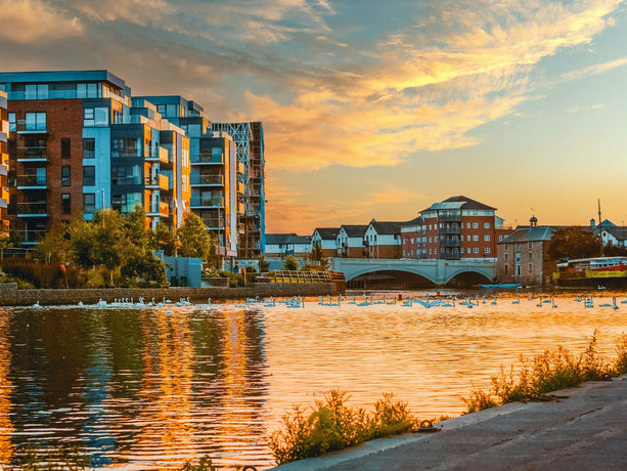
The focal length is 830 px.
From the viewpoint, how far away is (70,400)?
16.3m

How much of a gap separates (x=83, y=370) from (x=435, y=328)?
774 inches

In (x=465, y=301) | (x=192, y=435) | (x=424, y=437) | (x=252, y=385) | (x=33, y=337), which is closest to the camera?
(x=424, y=437)

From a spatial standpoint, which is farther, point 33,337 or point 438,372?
point 33,337

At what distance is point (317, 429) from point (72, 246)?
59.4 metres

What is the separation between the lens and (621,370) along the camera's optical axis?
588 inches

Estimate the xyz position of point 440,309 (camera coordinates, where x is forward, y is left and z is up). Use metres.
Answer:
(57.28, -8.80, -5.15)

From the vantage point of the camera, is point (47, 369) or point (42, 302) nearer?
point (47, 369)

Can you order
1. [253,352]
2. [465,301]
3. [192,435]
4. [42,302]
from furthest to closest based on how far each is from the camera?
[465,301] > [42,302] > [253,352] > [192,435]

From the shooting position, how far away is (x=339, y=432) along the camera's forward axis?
348 inches

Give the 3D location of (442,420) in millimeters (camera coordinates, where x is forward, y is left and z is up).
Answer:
(10622, -1659, -2377)

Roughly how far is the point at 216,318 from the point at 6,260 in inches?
939

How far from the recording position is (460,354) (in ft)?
80.7

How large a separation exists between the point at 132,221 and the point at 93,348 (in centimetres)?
4196

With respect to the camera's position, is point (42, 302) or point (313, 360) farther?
point (42, 302)

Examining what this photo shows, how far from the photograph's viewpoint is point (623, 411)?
34.0ft

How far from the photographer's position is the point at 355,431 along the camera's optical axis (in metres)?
9.20

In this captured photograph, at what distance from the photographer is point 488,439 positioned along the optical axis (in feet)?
29.0

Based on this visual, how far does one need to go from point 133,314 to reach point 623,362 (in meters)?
36.4

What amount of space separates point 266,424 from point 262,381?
5.56 m

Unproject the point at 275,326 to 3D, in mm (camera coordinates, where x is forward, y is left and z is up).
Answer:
(39315, 1790, -4290)

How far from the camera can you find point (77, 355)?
25.2 metres

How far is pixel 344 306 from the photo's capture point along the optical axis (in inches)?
2438
